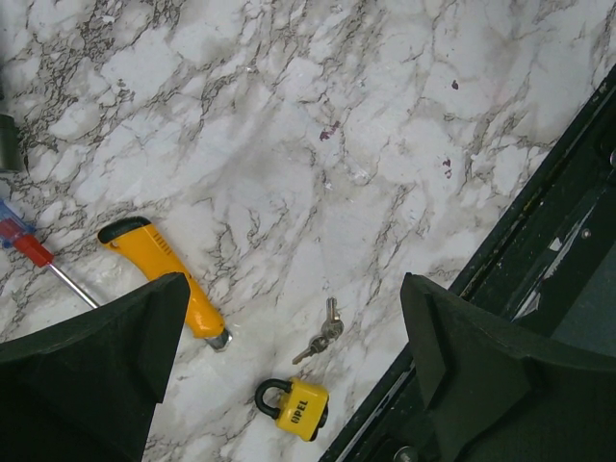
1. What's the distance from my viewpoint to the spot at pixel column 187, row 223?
12.8 inches.
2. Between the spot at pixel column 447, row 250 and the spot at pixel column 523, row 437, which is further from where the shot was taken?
The spot at pixel column 447, row 250.
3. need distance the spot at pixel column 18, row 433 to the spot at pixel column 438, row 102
15.8 inches.
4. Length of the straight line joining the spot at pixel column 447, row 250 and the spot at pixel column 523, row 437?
13.8 inches.
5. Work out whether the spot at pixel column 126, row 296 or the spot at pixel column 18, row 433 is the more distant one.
The spot at pixel column 126, row 296.
